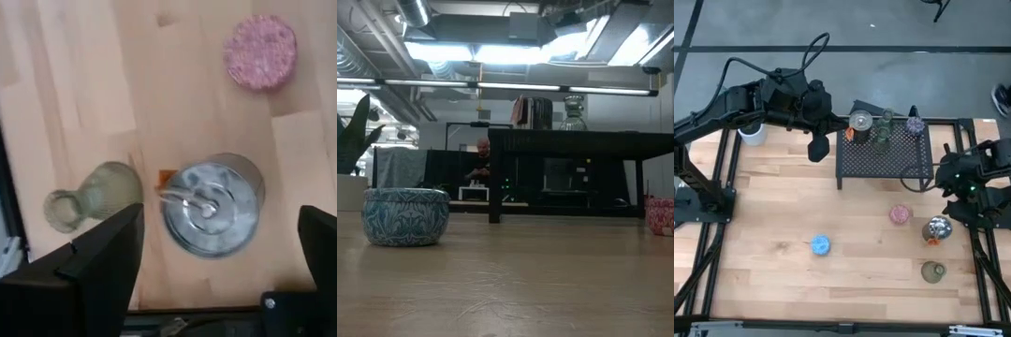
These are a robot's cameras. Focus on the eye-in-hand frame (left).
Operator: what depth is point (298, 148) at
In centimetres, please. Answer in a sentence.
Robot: The camera sees point (298, 148) at a depth of 28.0 centimetres.
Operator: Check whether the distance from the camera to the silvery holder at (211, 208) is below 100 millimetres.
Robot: Nope.
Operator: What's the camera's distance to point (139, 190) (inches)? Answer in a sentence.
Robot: In camera coordinates, point (139, 190) has a depth of 13.5 inches.
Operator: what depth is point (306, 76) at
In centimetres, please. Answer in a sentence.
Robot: The distance from the camera to point (306, 76) is 27.0 centimetres.
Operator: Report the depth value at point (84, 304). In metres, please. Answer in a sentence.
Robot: Point (84, 304) sits 0.064 metres from the camera.
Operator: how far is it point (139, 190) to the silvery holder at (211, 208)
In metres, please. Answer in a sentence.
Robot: The silvery holder at (211, 208) lies at a distance from point (139, 190) of about 0.134 metres.
